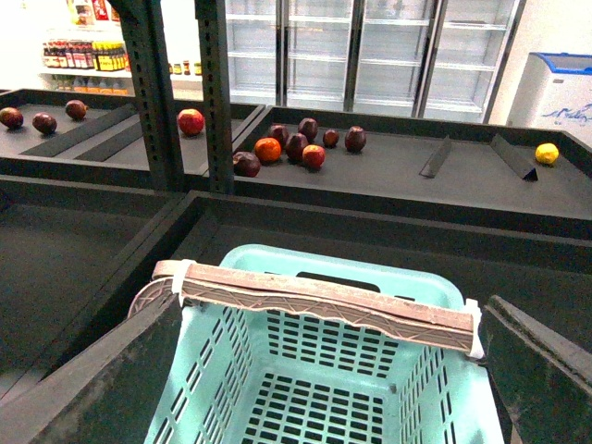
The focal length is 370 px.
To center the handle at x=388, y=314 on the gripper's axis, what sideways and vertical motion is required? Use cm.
right by 5.6 and down by 11.0
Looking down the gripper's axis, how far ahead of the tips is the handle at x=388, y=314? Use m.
0.112
